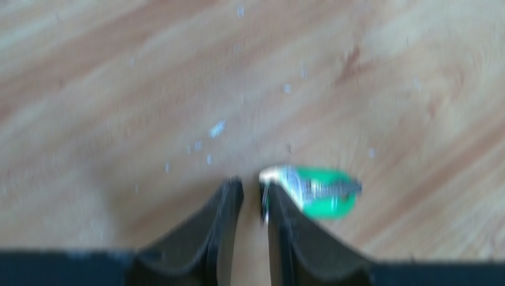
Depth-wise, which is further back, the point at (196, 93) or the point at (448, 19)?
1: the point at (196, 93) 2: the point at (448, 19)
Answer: 2
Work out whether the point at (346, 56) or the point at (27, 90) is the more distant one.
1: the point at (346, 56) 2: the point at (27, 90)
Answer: 1
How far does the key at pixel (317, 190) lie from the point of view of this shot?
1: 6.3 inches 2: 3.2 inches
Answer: 1
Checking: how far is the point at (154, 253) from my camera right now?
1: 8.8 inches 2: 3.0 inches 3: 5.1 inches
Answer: 2
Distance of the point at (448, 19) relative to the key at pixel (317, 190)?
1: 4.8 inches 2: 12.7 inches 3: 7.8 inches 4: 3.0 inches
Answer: 1
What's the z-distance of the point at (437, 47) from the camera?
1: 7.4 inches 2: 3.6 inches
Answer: 1
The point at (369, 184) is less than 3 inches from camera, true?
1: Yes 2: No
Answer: 2
